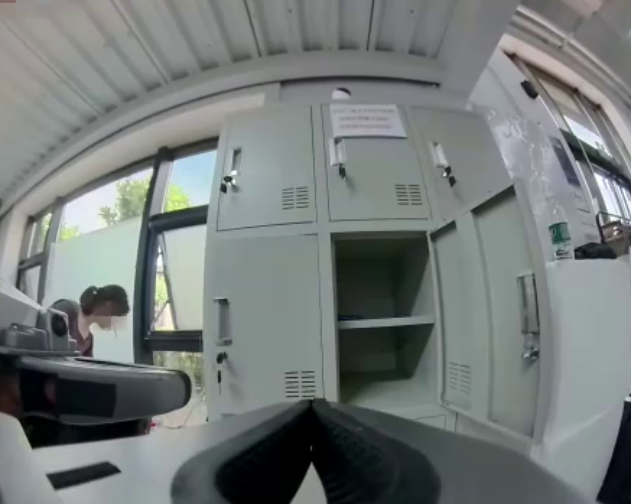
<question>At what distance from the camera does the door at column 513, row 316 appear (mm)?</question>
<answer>276 mm from the camera.</answer>
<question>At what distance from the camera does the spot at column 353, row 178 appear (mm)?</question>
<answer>568 mm from the camera.</answer>
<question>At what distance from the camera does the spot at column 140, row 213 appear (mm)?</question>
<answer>1498 mm from the camera.</answer>
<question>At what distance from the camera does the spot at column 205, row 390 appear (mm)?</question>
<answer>403 mm from the camera.</answer>
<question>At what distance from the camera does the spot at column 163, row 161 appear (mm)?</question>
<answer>1509 mm from the camera.</answer>
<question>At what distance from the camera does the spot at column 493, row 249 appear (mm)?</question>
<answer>336 mm from the camera.</answer>
